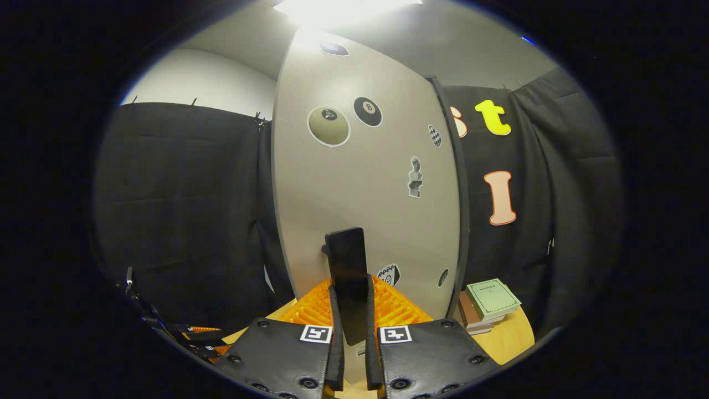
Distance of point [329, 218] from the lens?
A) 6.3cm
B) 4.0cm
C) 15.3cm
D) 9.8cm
C) 15.3cm

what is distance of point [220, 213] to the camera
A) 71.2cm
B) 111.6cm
A) 71.2cm

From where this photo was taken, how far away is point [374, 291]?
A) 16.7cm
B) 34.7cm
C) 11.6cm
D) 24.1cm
C) 11.6cm

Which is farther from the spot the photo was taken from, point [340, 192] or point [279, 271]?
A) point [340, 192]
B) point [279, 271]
B) point [279, 271]

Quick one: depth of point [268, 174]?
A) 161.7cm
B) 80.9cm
B) 80.9cm

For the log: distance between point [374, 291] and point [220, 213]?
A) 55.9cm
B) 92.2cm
B) 92.2cm

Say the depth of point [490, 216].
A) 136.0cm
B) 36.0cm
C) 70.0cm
C) 70.0cm

